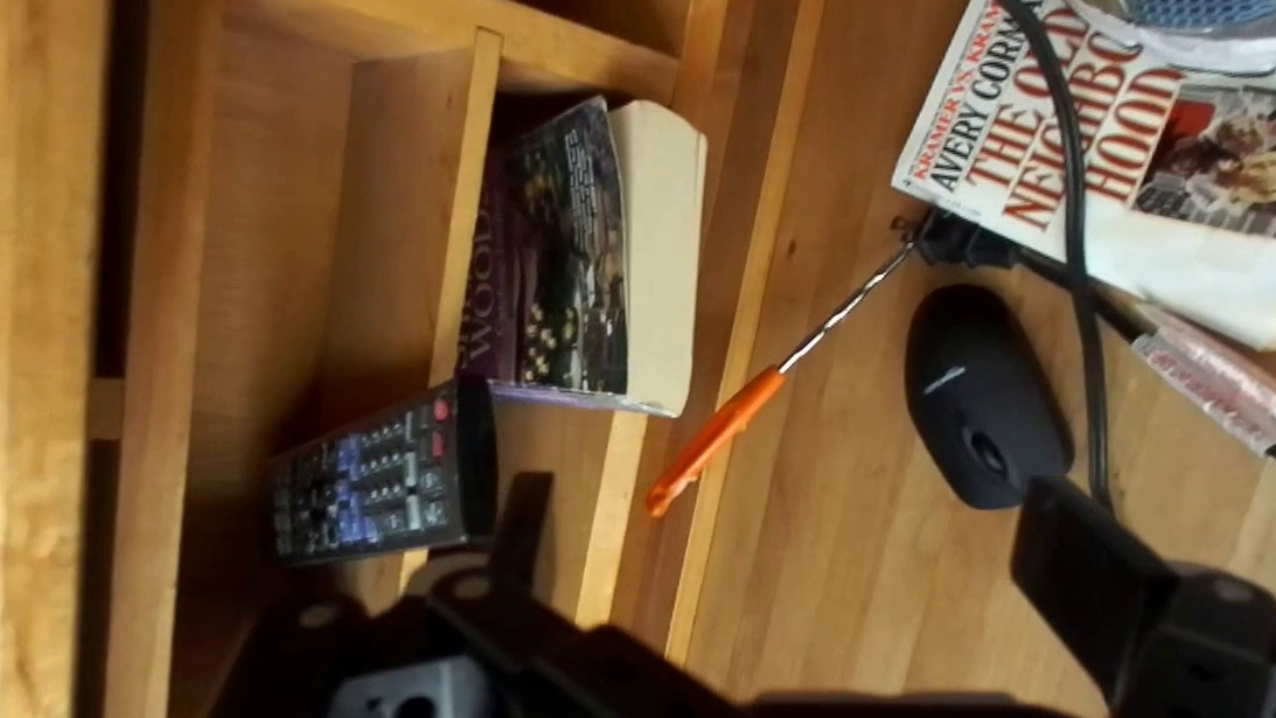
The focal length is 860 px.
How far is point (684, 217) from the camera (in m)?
0.313
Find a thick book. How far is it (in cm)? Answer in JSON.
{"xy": [593, 257], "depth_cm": 31.9}
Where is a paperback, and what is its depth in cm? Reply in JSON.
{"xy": [1141, 153], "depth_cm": 32.8}
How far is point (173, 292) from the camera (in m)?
0.256
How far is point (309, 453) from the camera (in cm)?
35.3
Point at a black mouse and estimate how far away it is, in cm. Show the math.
Location: (982, 392)
Opposite edges: (914, 427), (1041, 366)
Size in pixels = √((1041 − 914)² + (427 − 366)²) = 141 px
Physical size ≈ 6.0 cm
Depth = focal length × physical size / size in pixels = 860 × 6.0 / 141 = 36.6 cm
